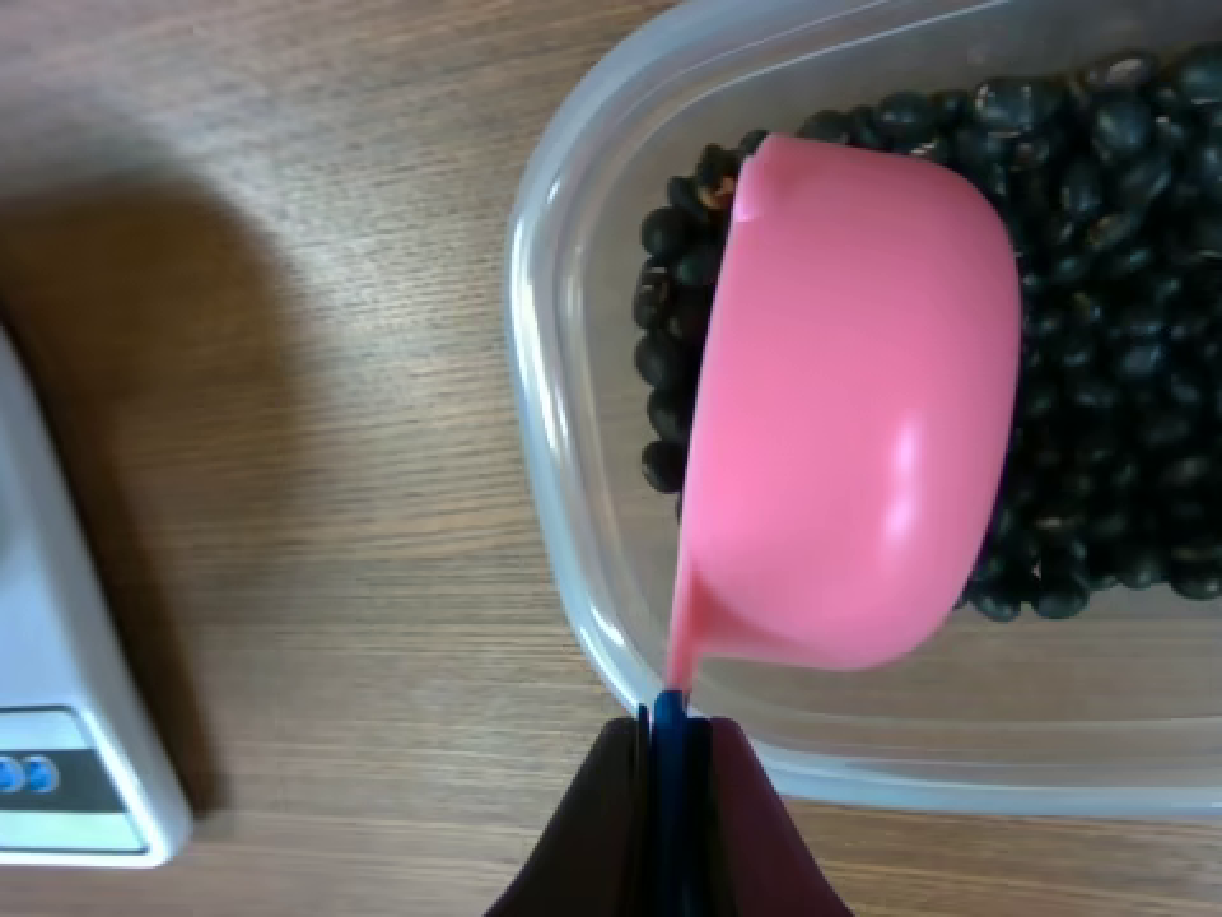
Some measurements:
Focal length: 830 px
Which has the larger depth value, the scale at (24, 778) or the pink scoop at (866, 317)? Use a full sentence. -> For the scale at (24, 778) versus the pink scoop at (866, 317), the deeper object is the scale.
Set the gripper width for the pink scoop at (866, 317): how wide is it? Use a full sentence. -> Width-wise, the pink scoop at (866, 317) comes in at 3.6 centimeters.
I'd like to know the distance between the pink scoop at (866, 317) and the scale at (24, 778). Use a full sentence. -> As the crow flies, the pink scoop at (866, 317) to the scale at (24, 778) is 29.3 centimeters.
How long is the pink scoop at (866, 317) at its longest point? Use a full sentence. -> Judging from the image, the pink scoop at (866, 317) is about 6.1 centimeters long.
